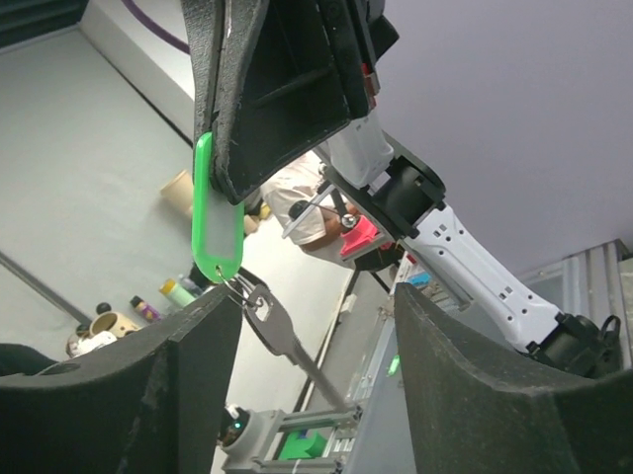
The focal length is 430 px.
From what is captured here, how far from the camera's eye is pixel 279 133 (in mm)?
159

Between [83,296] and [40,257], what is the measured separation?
32.3 cm

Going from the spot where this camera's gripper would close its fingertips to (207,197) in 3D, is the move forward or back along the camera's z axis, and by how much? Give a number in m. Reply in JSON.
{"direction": "back", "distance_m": 0.020}

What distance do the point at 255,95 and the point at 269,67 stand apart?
18 mm

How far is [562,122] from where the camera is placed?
0.626 meters

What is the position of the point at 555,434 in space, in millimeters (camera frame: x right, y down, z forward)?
(26, 22, 46)

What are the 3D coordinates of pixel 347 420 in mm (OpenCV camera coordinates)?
(65, 379, 885)

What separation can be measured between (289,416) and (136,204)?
2.322 metres

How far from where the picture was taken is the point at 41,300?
2.421 meters

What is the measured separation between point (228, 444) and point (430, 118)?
2.791 feet

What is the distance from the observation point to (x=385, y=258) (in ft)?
5.070

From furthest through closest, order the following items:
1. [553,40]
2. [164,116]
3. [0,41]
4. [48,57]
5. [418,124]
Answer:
[164,116] → [48,57] → [0,41] → [418,124] → [553,40]

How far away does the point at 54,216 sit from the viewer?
102.91 inches

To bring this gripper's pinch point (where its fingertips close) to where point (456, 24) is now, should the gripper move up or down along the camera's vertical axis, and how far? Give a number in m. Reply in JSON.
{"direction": "up", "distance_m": 0.322}

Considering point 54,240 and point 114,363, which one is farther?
point 54,240

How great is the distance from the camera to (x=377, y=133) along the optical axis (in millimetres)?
445

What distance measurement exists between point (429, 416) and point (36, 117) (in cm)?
334.0

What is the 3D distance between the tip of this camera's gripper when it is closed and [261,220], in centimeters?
303.9

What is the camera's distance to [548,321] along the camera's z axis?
486 millimetres

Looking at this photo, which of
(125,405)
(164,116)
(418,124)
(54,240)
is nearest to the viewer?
(125,405)

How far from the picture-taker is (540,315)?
1.597 ft

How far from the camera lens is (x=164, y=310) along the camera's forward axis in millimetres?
2785

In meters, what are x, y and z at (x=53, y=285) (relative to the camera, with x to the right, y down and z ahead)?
(-1.482, 0.276, 2.467)

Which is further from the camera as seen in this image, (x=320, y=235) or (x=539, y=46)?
(x=320, y=235)

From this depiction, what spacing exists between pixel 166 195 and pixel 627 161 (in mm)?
2787

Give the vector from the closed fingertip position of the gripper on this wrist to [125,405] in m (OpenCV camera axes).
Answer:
(-0.030, 0.008, -0.082)

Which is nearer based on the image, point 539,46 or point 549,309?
point 549,309
